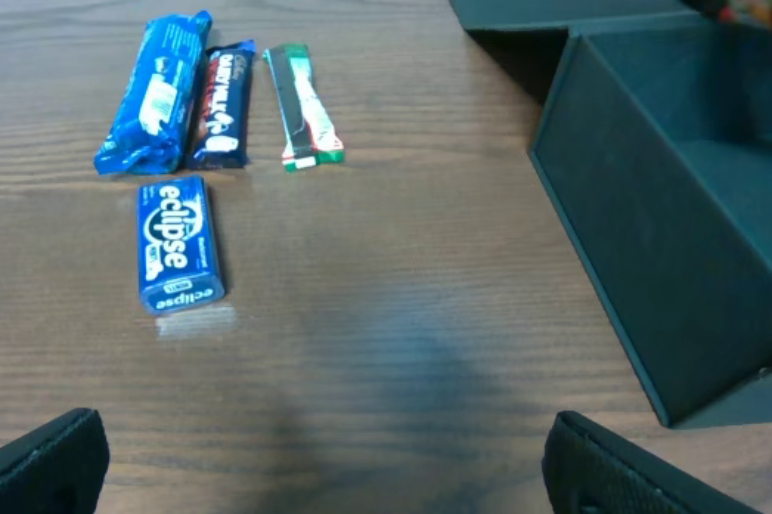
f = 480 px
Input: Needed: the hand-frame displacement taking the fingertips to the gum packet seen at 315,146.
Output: 0.1 inches to the left, 0.3 inches up, 9.2 inches forward.
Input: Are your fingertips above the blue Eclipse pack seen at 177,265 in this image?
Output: No.
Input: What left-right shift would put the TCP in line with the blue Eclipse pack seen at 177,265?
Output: 2.8 inches to the left.
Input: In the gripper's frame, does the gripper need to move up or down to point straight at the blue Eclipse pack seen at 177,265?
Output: Down.
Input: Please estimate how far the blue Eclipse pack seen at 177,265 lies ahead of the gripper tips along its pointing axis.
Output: Around 5.6 inches.
